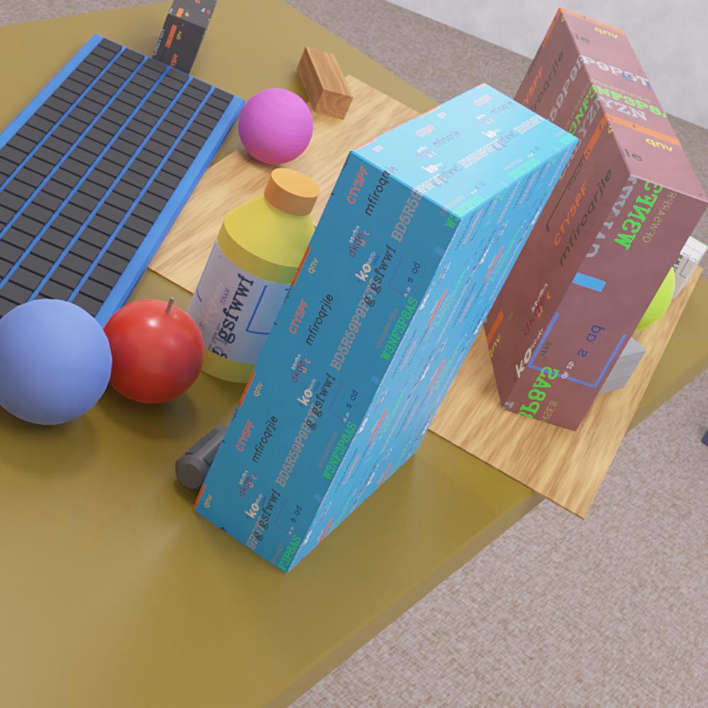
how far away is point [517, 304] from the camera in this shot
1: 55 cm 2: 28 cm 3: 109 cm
3
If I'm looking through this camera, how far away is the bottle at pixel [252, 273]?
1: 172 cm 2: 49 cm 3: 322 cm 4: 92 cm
4
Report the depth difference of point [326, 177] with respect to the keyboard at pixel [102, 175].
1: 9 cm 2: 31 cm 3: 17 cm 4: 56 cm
3
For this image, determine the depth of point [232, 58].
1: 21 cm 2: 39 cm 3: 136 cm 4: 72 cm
3
